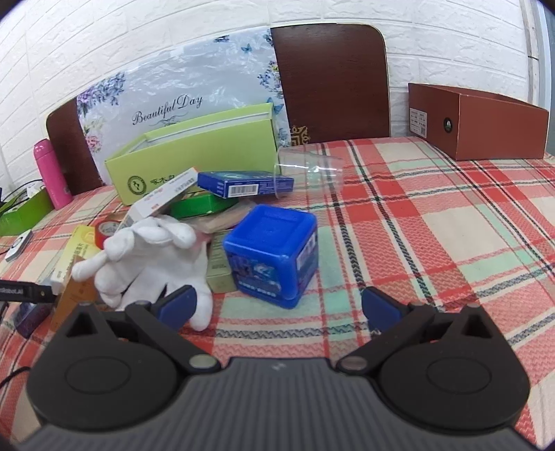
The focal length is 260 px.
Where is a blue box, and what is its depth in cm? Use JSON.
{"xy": [272, 248], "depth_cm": 16.6}
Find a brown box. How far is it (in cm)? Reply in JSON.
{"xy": [471, 124], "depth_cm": 29.5}
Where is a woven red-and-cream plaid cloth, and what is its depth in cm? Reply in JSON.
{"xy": [425, 226], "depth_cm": 24.0}
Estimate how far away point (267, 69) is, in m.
0.419
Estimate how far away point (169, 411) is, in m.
0.037
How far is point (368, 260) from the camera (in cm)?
21.8
